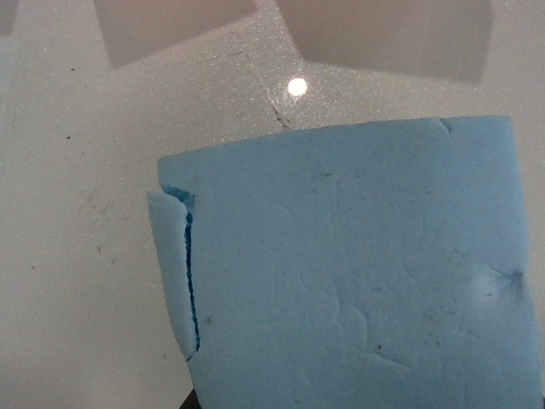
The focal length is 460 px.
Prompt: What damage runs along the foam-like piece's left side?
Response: A long, jagged tear

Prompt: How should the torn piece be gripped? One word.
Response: Gently

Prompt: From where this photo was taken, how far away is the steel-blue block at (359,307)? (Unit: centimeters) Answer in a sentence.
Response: Along the camera's viewing axis, the steel-blue block at (359,307) is 6.5 centimeters out.

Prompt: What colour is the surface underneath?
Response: The surface is a greyish off-white.

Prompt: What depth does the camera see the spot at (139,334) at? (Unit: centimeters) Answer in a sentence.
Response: The camera is separated from the spot at (139,334) by 16.3 centimeters.

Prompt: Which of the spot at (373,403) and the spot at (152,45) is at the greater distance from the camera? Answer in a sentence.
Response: Between the spot at (152,45) and the spot at (373,403), the one that lies farther from the camera is the spot at (152,45).

